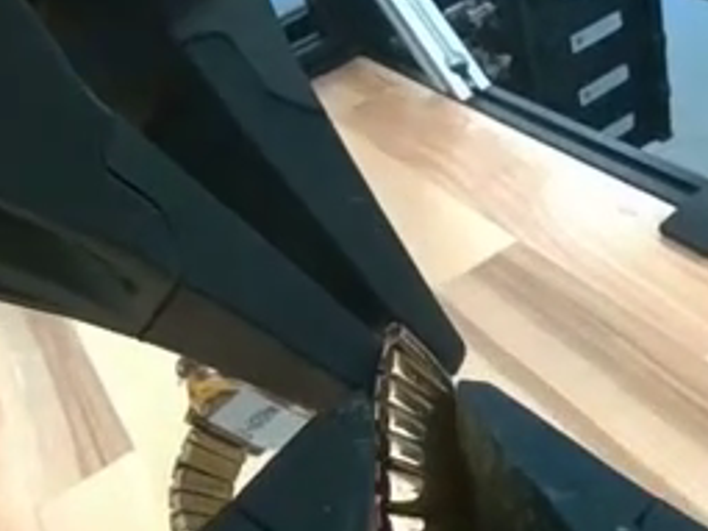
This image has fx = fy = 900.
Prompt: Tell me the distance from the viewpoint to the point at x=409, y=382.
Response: Approximately 10.5 cm.

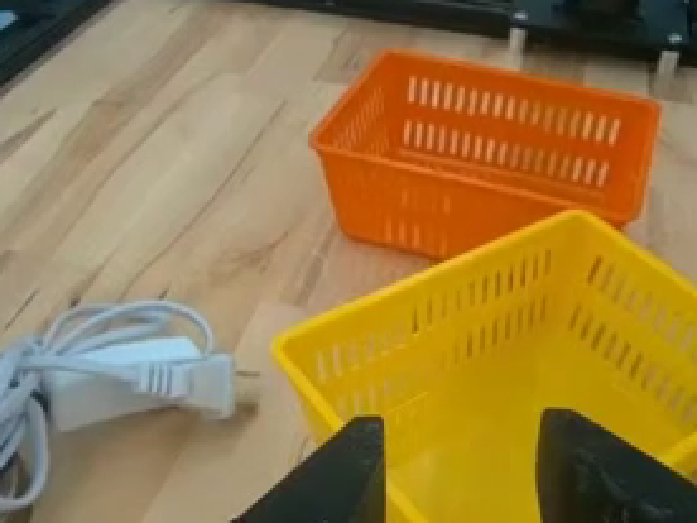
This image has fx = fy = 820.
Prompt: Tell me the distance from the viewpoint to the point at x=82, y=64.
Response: Approximately 56.4 cm.

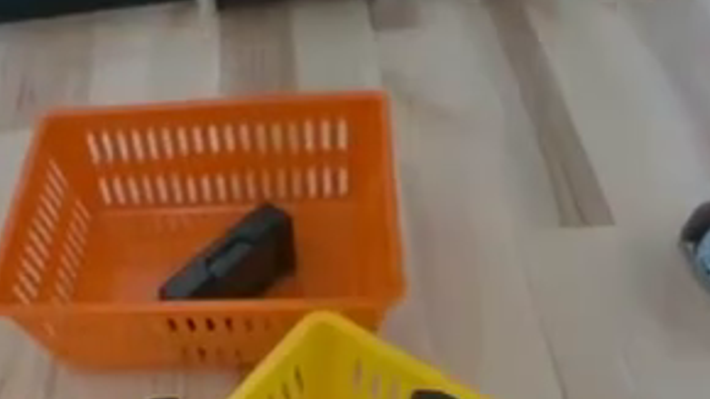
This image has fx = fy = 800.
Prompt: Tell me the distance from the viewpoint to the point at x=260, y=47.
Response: Approximately 46.9 cm.

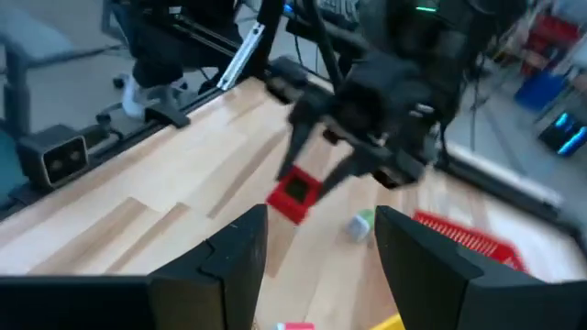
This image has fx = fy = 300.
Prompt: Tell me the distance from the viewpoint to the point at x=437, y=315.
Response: Approximately 6.8 cm.

